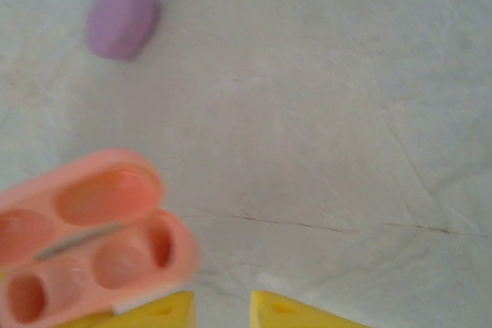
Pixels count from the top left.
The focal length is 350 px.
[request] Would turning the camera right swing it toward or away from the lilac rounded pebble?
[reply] away from
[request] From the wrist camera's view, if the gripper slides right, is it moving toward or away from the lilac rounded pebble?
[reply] away from
